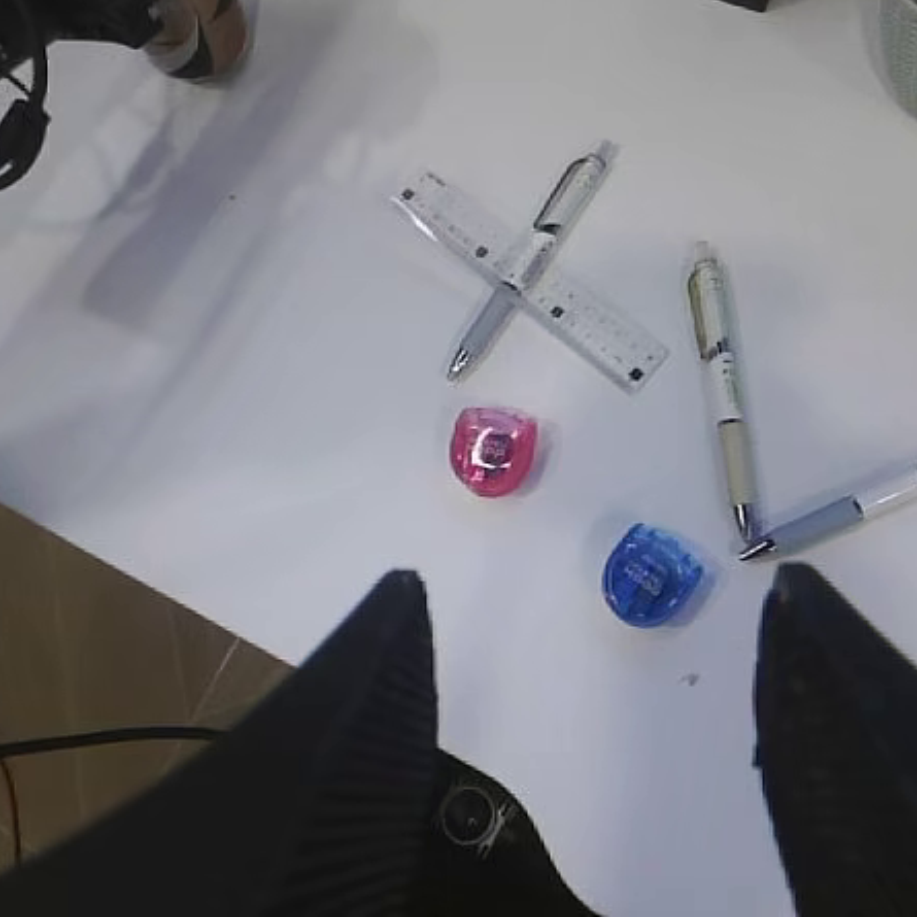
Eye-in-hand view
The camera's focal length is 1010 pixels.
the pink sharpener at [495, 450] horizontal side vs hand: Left.
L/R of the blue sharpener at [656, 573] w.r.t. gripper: Right.
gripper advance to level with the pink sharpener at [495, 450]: 12.1 inches.
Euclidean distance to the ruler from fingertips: 14.8 inches.
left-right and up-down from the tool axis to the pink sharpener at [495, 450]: 1.5 inches left and 5.7 inches down.
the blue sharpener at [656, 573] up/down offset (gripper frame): 7.0 inches down.
